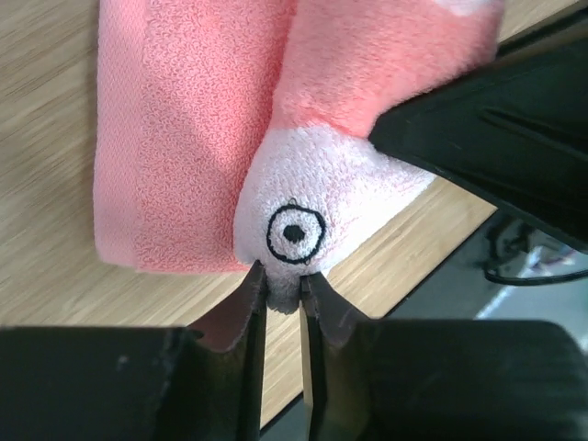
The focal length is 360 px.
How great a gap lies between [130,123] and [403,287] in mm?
224

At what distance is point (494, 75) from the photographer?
0.327ft

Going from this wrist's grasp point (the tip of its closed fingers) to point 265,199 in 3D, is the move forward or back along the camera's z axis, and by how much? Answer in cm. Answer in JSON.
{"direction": "back", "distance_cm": 2.7}

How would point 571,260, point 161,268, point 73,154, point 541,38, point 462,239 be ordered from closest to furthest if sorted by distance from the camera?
point 541,38
point 73,154
point 161,268
point 462,239
point 571,260

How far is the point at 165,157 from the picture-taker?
0.457ft

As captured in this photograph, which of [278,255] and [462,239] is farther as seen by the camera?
[462,239]

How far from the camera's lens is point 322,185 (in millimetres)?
120

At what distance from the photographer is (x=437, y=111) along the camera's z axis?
0.113m

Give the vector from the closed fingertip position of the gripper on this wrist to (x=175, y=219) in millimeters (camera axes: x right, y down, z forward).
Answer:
(-46, -20, 1)

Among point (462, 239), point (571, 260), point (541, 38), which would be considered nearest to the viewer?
point (541, 38)

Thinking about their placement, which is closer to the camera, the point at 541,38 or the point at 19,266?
the point at 541,38

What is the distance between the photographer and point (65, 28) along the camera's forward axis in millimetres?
115

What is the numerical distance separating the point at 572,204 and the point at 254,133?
0.113m

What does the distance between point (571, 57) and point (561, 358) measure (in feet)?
0.299

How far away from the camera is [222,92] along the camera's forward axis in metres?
0.138

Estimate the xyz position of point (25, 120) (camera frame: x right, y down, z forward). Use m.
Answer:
(-0.090, -0.034, 0.119)

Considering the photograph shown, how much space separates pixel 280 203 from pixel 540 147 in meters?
0.080

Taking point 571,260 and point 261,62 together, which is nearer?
point 261,62

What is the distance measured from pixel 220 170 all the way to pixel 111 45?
5.7cm

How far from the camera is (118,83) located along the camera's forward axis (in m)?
0.124

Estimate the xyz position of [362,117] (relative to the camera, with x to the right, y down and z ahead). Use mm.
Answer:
(22, -34, 117)

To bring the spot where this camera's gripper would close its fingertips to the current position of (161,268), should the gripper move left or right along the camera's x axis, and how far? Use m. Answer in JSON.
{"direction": "left", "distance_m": 0.055}

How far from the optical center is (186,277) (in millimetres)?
175

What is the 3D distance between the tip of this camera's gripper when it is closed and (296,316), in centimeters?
9.0

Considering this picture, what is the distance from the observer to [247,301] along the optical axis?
96 millimetres

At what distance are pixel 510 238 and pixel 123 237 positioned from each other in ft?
1.031

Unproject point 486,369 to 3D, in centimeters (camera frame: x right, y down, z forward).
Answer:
(1.7, 1.3, 3.2)
